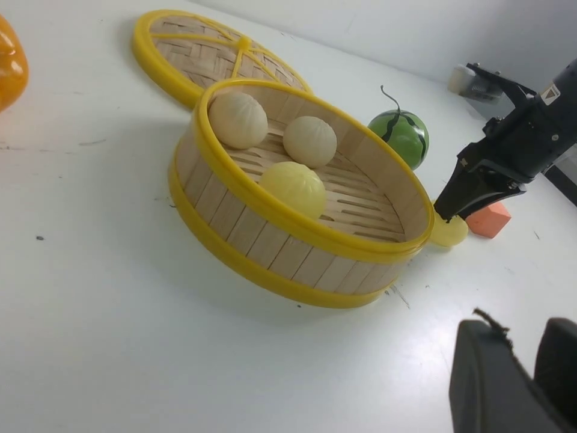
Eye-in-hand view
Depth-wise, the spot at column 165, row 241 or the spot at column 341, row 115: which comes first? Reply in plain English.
The spot at column 165, row 241 is in front.
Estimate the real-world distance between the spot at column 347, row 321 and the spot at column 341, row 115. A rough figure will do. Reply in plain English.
Best guess: 222 millimetres.
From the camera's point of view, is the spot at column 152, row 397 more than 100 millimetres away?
Yes
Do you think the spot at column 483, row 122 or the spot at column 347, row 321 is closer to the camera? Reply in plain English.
That's the spot at column 347, row 321.
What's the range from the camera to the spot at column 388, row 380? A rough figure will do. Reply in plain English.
Around 378 millimetres.
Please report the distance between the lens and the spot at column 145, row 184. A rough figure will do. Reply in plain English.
The spot at column 145, row 184 sits about 416 millimetres away.
